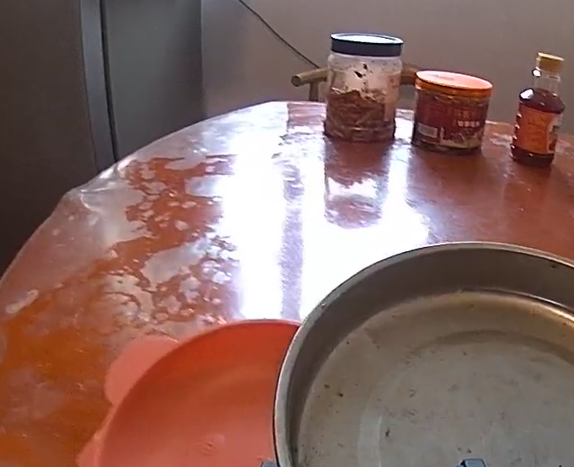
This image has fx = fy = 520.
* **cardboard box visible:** 0
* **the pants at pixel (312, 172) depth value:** no pants visible
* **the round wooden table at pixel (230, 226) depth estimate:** 46.4 cm
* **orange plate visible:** 1
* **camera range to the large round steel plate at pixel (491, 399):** 14.3 cm
